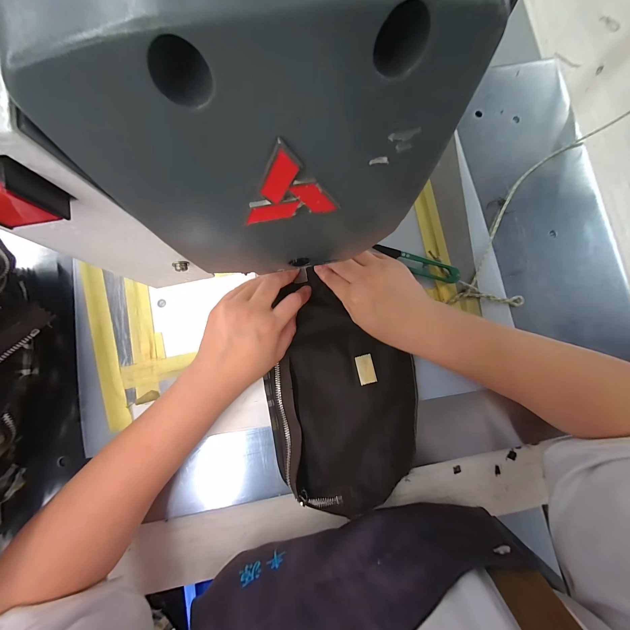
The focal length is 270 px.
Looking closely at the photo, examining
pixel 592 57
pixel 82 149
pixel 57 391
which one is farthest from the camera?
pixel 592 57

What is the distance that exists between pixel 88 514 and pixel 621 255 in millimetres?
616

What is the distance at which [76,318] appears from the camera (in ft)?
0.961

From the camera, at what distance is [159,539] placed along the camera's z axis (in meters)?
0.278

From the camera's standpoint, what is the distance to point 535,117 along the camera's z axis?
0.337 metres

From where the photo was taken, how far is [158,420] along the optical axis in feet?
0.762

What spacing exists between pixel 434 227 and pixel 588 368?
19.5cm

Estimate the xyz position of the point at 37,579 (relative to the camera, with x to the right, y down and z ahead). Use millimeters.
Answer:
(-199, 190, 191)

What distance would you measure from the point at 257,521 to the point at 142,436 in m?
0.155

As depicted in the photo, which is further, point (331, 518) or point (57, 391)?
point (57, 391)

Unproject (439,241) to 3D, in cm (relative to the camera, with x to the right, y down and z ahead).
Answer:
(14.7, -8.6, 31.3)

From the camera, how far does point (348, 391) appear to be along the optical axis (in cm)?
28.1

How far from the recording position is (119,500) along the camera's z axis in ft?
0.710

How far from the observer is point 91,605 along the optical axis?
0.205 metres

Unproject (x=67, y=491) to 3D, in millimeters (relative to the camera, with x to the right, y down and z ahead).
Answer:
(-204, 145, 219)

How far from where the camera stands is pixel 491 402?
0.348 metres

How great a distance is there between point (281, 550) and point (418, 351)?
0.216 meters

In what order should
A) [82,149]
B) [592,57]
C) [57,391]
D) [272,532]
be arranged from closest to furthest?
1. [82,149]
2. [272,532]
3. [57,391]
4. [592,57]

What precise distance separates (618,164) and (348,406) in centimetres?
47.4

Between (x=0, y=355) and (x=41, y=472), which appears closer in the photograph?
(x=0, y=355)

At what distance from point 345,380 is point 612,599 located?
225 millimetres

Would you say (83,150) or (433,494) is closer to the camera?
(83,150)

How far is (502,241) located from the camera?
312 mm
